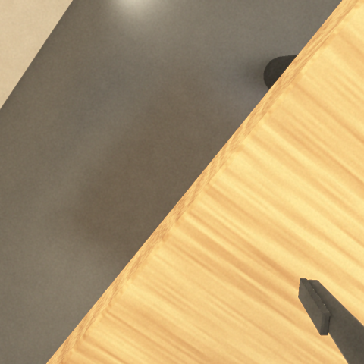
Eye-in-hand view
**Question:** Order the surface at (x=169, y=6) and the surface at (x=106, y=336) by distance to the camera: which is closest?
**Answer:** surface at (x=106, y=336)

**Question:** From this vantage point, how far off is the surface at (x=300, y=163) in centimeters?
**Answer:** 20.8

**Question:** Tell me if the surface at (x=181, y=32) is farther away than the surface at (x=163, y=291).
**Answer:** yes

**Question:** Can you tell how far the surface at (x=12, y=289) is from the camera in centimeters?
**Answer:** 117.1

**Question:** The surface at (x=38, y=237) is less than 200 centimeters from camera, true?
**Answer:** yes

